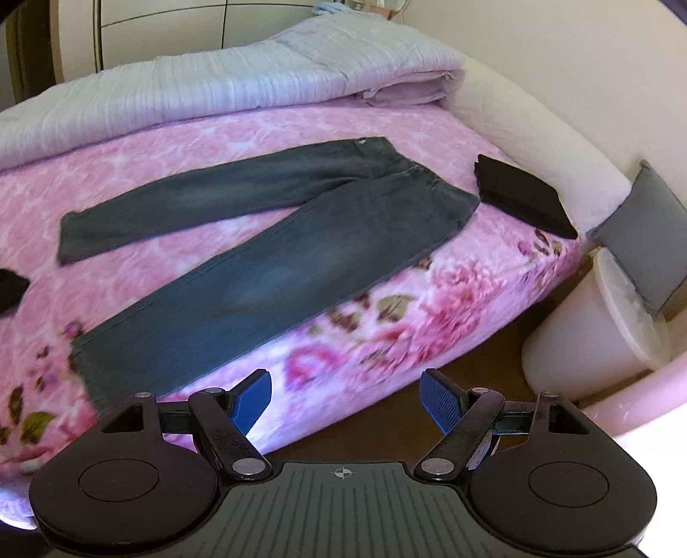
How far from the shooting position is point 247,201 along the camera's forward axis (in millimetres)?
577

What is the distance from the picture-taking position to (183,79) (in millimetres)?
728

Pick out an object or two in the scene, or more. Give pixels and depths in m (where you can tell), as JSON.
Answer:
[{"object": "white bin", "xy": [601, 326], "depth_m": 0.695}, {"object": "grey cushion", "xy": [649, 232]}, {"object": "white headboard bolster", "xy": [537, 142], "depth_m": 0.823}]

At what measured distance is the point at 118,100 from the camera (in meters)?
0.618

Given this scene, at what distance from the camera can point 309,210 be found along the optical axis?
57.5cm

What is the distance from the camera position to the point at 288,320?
1.477 ft

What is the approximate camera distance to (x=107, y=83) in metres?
0.686

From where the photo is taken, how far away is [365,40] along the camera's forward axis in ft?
2.848

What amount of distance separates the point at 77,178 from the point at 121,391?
23.10 inches

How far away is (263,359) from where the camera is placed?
41.7 centimetres

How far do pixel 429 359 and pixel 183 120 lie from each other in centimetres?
91.8

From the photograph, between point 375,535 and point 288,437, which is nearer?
point 375,535

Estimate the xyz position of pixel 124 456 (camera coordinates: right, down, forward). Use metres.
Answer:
(-0.047, 0.035, 0.054)

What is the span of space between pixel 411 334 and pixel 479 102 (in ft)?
3.269

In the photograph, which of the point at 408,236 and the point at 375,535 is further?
the point at 408,236

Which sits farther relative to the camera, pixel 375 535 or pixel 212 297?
pixel 212 297

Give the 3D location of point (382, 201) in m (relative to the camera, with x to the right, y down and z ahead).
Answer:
(0.102, -0.204, 0.616)

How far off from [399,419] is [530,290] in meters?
0.543
